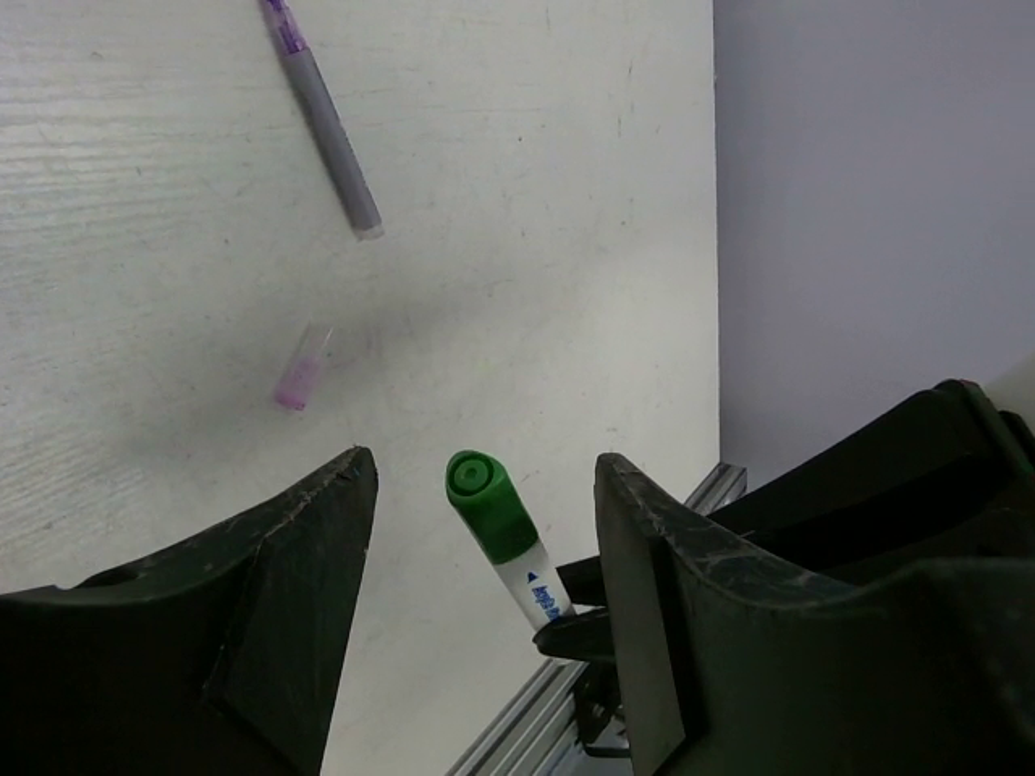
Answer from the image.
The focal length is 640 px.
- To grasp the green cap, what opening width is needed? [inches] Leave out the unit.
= 0.5
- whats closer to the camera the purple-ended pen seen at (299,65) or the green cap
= green cap
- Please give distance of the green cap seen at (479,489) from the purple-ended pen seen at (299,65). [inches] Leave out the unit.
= 8.4
